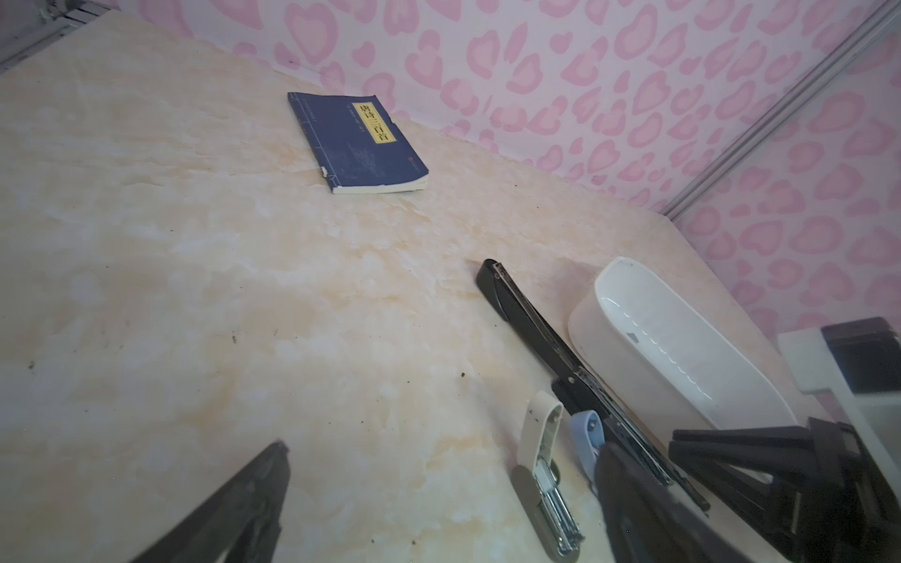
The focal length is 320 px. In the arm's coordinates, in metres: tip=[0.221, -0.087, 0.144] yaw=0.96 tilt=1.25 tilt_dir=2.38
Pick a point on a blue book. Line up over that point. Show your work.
Blue book: at (367, 159)
Where the gripper would land: (341, 530)
Gap right in the image ≈ -0.042 m, after correcting for the viewing angle (in raw pixels, the point is right of the landing spot)
Gap up in the image ≈ 0.358 m
Image right, in the arm's axes = (cos(yaw), sin(yaw)) = (cos(0.96), sin(0.96)) = (0.574, 0.819)
Image up, in the arm's axes = (-sin(yaw), cos(yaw)) = (-0.819, 0.574)
Move = gap right · image right + gap up · image up = -0.042 · (0.574, 0.819) + 0.358 · (-0.819, 0.574) = (-0.317, 0.171) m
Goal = tip + move = (0.221, -0.087) + (-0.317, 0.171) = (-0.096, 0.084) m
Distance to move = √((-0.317)² + 0.171²) = 0.360 m
Lined up before the move (within 0.02 m)? 0.360 ≥ 0.02, so no
